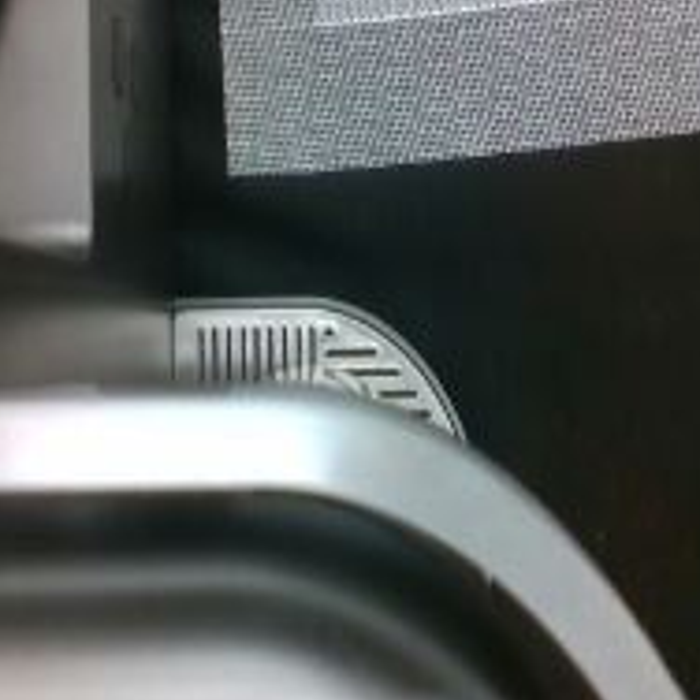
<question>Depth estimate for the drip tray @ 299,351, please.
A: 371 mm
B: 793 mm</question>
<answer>A</answer>
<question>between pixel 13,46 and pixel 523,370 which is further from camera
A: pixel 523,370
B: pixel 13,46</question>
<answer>A</answer>
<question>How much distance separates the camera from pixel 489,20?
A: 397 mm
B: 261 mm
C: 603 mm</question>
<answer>A</answer>
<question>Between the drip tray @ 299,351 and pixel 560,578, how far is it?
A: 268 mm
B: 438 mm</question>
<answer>A</answer>
